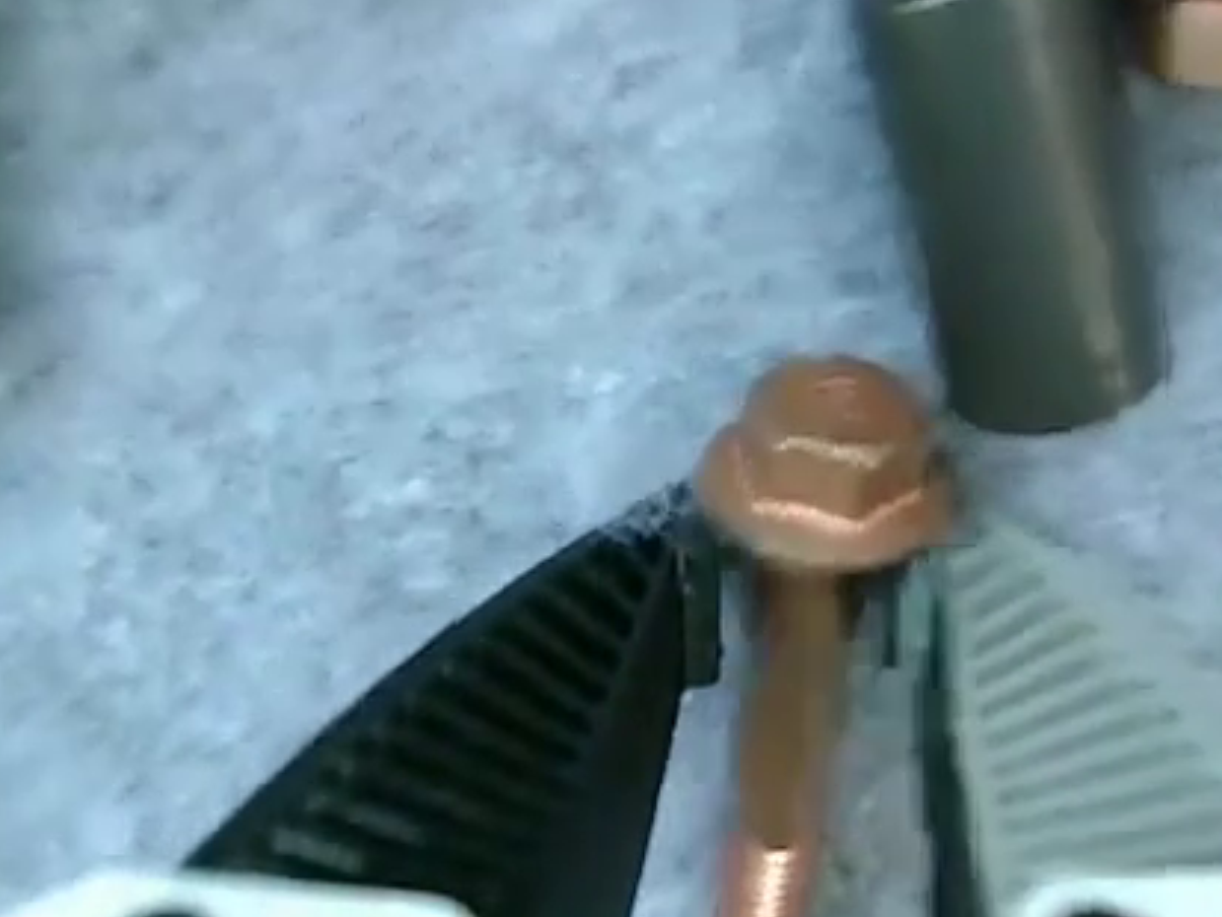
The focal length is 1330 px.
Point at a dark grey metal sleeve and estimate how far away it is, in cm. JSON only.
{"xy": [986, 31], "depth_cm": 8.5}
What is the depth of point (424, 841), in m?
0.083
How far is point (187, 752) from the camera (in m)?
0.129
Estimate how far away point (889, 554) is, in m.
0.106
